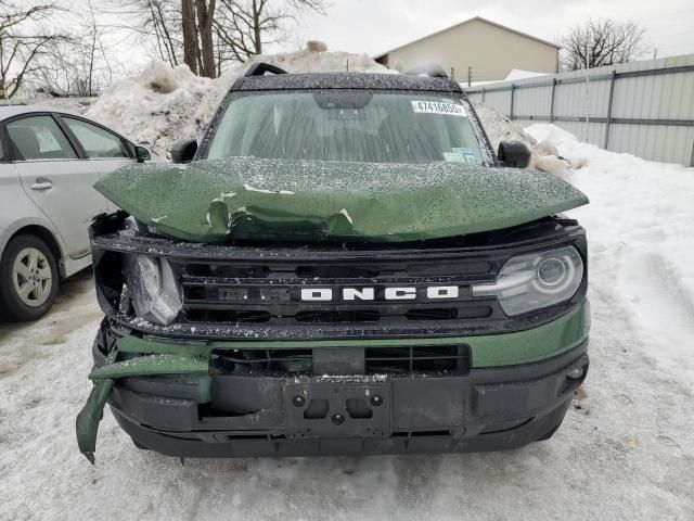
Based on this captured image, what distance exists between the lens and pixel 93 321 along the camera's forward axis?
432 centimetres

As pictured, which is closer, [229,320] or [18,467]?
[229,320]

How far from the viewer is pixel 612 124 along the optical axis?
43.8ft

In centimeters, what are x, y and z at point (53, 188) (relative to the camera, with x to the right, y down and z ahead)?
(-255, -63, 448)

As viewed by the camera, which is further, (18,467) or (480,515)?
(18,467)

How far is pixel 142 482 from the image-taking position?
232 cm

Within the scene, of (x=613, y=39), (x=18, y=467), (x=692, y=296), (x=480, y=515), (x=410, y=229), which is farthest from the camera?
(x=613, y=39)

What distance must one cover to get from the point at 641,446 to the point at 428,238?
68.7 inches

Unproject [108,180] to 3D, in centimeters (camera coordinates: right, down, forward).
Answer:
(-99, -33, 214)

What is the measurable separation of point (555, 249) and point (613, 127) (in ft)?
44.0

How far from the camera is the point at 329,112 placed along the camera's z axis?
10.9 ft

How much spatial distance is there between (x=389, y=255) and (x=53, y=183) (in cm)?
391

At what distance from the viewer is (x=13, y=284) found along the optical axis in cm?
407

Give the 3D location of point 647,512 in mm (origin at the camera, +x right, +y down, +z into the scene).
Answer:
(1227, 1028, 2102)

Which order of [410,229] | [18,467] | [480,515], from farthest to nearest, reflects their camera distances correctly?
[18,467] > [480,515] > [410,229]

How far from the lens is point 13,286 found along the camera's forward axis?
4.07 metres

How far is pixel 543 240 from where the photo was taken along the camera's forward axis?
184 centimetres

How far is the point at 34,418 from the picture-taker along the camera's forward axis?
2.89 metres

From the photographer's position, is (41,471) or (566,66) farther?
(566,66)

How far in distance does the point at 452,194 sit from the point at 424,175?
287 millimetres

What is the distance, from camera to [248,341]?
175cm

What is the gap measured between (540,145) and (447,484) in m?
10.5

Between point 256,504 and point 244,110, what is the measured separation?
2393 millimetres
